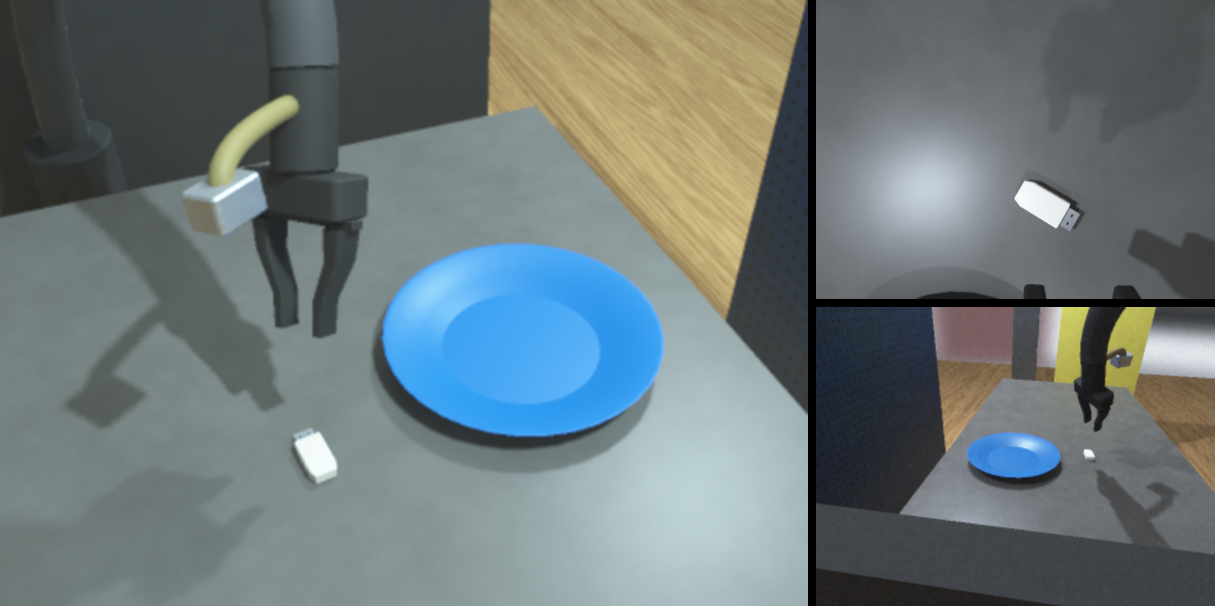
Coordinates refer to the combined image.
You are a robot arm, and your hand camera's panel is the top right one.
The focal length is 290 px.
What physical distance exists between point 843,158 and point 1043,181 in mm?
173

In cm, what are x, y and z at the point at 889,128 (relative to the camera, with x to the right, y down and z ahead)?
(-10.6, -1.7, 24.4)

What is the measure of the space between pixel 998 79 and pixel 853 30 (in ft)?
0.468

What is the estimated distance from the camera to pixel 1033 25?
23.0 cm

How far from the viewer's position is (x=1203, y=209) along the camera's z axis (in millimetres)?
201

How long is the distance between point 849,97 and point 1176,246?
0.281m

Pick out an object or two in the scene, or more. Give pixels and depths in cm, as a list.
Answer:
- plug (1046, 205): 20.8 cm

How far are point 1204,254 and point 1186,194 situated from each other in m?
0.040

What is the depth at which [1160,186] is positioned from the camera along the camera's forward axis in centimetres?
20.6

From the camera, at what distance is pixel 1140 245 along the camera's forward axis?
205mm

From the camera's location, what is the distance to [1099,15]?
22.2cm

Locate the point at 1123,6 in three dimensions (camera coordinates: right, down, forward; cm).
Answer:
(8.0, -10.5, 22.0)

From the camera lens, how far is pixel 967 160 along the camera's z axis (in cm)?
23.0

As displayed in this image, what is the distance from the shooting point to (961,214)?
0.747 feet

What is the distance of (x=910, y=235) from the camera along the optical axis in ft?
0.765

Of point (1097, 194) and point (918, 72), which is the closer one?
point (1097, 194)

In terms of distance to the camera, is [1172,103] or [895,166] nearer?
[1172,103]
